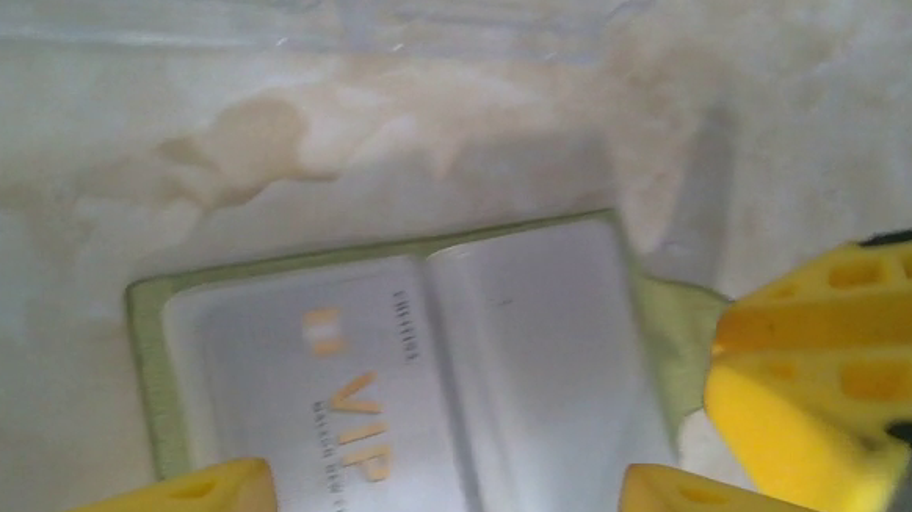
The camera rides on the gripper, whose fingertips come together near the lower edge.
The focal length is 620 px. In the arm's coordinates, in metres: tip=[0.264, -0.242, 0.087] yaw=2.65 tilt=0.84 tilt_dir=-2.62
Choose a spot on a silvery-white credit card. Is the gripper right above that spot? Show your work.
Silvery-white credit card: pixel (315, 365)
Going straight down, the gripper lands at: (308, 462)
Gap right in the picture: about 0.001 m
Gap up in the picture: about 0.023 m
Picture right, in the arm's axes = (cos(yaw), sin(yaw)) = (cos(2.65), sin(2.65)) = (-0.882, 0.472)
Picture up, in the arm's axes = (-sin(yaw), cos(yaw)) = (-0.472, -0.882)
Move = gap right * picture right + gap up * picture up = 0.001 * (-0.882, 0.472) + 0.023 * (-0.472, -0.882) = (-0.012, -0.020) m
Goal = tip + move = (0.264, -0.242) + (-0.012, -0.020) = (0.252, -0.262) m
Distance to move = sqrt((-0.012)^2 + (-0.020)^2) = 0.023 m
Lined up (within 0.02 m)? 0.023 >= 0.02, so no
